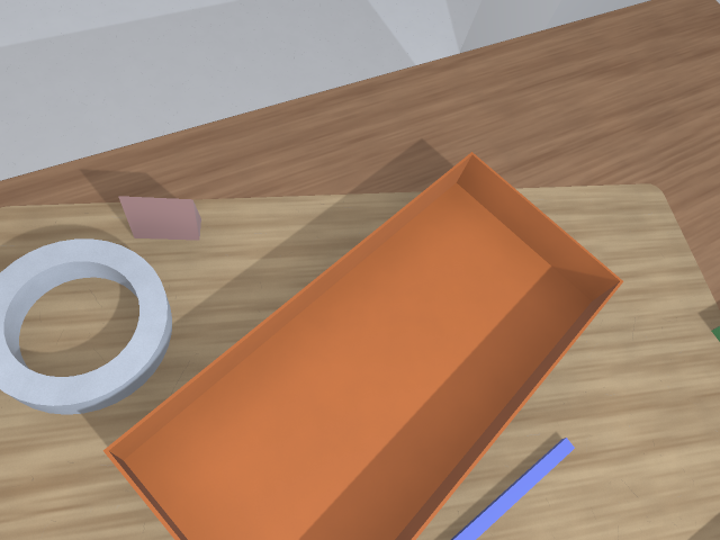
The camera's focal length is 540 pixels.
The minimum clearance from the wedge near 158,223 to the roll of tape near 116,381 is 0.019 m.
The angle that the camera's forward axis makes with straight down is 29 degrees.
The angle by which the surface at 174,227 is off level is 90 degrees.
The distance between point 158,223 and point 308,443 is 0.180 m.
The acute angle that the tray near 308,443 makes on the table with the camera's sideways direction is 46 degrees.
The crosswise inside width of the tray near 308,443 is 0.147 m.
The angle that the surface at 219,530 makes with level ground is 0 degrees.
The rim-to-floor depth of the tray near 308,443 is 0.038 m.
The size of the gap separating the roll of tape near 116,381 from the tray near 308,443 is 0.028 m.
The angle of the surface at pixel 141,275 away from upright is 90 degrees.
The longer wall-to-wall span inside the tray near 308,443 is 0.324 m.
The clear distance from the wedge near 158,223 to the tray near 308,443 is 0.089 m.
